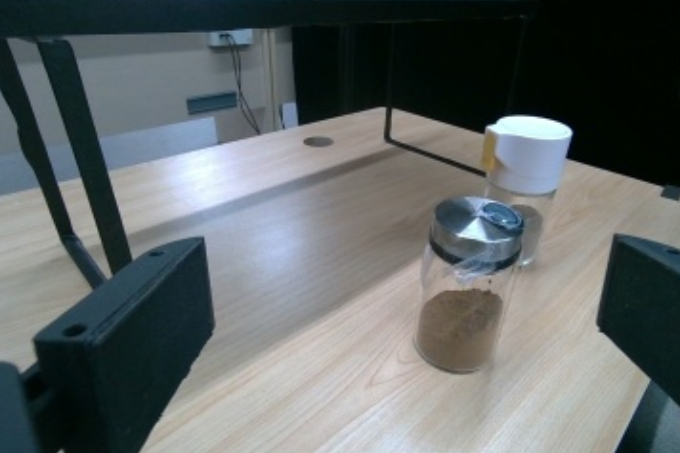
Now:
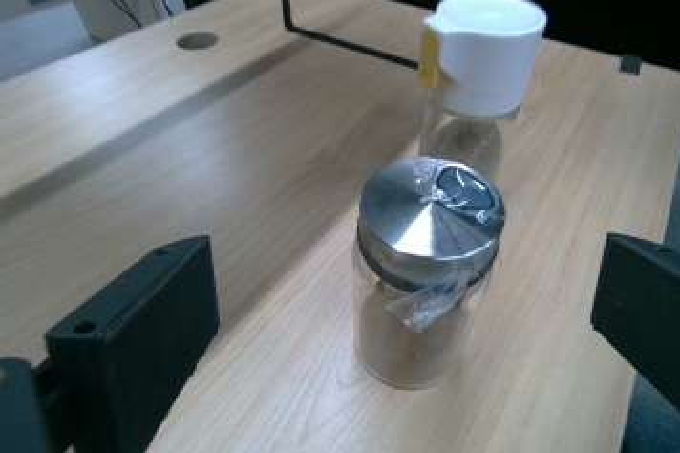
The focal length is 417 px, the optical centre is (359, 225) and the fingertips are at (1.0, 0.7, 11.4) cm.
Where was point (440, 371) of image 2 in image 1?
[476, 359]
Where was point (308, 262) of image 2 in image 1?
[384, 285]
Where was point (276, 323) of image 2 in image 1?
[356, 317]
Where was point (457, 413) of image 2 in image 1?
[486, 395]
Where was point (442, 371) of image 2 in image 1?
[478, 361]
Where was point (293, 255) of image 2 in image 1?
[372, 279]
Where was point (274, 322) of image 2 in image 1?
[355, 316]
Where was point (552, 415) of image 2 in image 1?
[564, 411]
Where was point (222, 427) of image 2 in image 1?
[312, 369]
